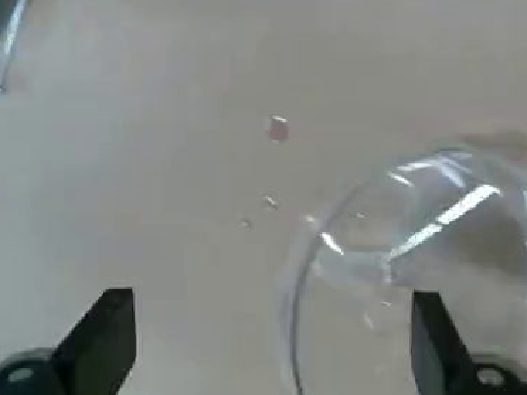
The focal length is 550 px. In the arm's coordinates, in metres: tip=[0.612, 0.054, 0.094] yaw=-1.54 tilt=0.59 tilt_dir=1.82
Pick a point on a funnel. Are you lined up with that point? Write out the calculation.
Funnel: at (435, 254)
Going straight down, the gripper lands at: (414, 196)
Gap right in the image ≈ 0.010 m
Gap up in the image ≈ -0.024 m
Image right, in the arm's axes = (cos(yaw), sin(yaw)) = (cos(-1.54), sin(-1.54)) = (0.031, -1.000)
Image up, in the arm's axes = (-sin(yaw), cos(yaw)) = (1.000, 0.031)
Move = gap right × image right + gap up × image up = 0.010 × (0.031, -1.000) + (-0.024) × (1.000, 0.031) = (-0.024, -0.011) m
Goal = tip + move = (0.612, 0.054) + (-0.024, -0.011) = (0.588, 0.043) m
Length of the move = √((-0.024)² + (-0.011)²) = 0.026 m
Lined up (within 0.02 m)? 0.026 ≥ 0.02, so no
